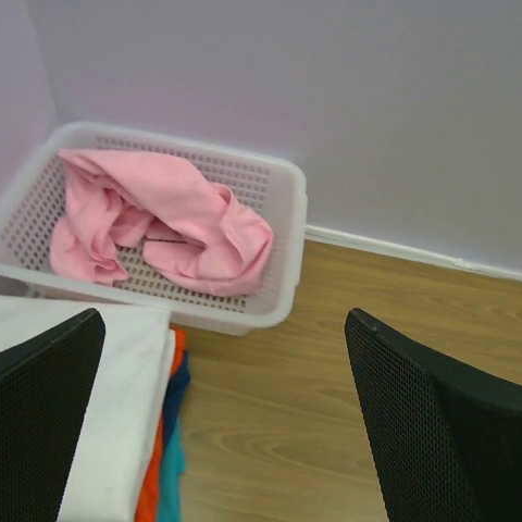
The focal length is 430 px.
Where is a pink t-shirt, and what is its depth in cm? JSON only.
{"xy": [166, 218], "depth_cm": 54.8}
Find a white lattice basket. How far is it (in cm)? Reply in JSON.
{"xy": [295, 218], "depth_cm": 52.1}
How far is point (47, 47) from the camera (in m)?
0.512
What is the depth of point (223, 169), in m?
0.588
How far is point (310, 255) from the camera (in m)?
0.629
